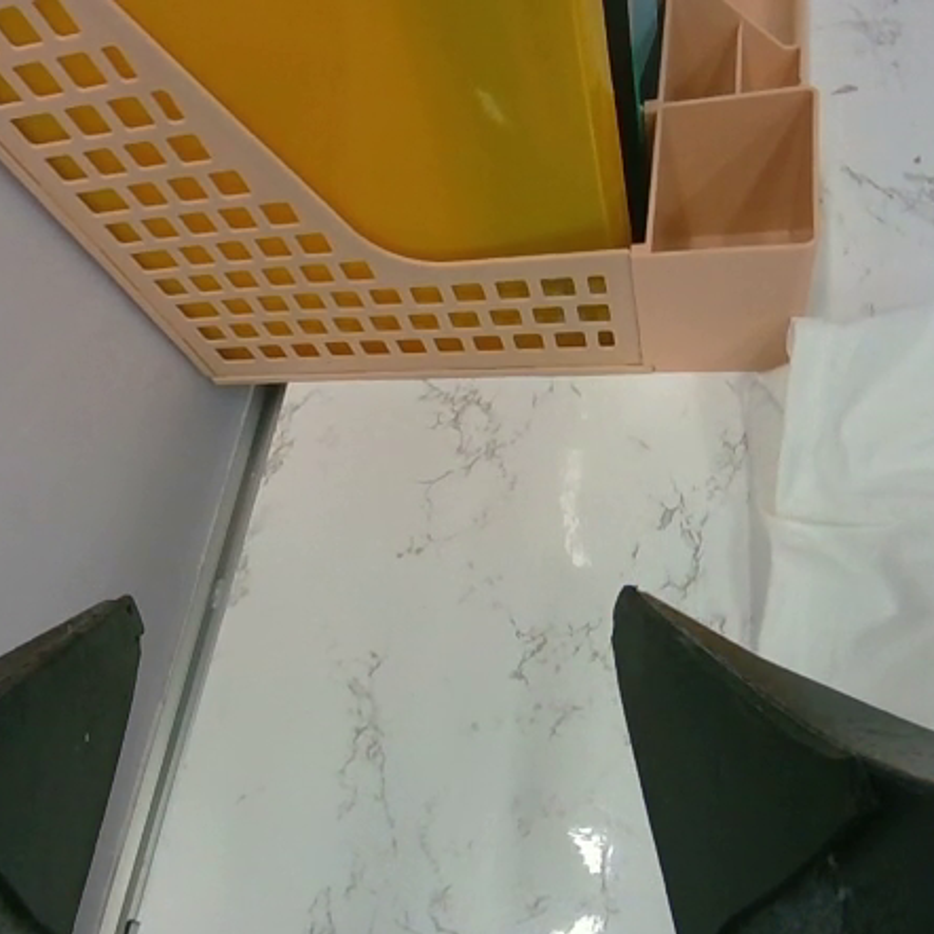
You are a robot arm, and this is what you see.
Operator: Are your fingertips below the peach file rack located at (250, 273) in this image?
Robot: Yes.
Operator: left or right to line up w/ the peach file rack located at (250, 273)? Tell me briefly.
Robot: I'm going with left.
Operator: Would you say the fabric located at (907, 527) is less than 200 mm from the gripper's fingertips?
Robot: no
